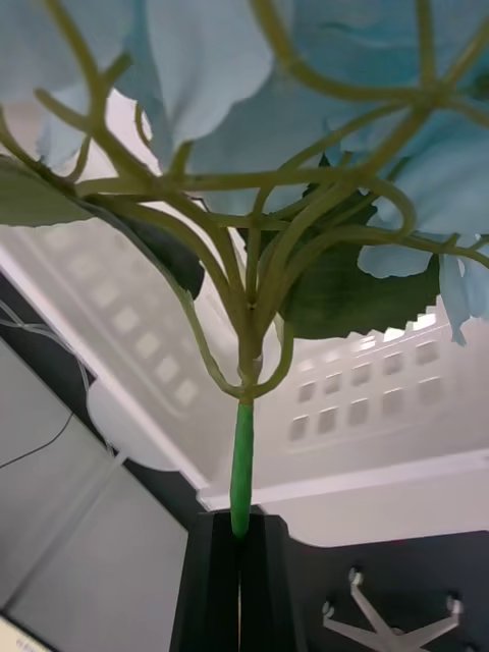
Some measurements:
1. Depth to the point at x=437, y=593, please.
1.72 m.
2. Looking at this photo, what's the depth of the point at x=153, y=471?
1.97 m.
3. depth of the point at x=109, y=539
1.70 m.
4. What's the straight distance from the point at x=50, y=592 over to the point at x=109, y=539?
0.30 m.
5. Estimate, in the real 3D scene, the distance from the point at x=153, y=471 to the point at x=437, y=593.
1.39 m.
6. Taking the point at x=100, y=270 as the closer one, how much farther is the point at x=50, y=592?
1.12 m.
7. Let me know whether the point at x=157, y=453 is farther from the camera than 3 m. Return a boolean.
False
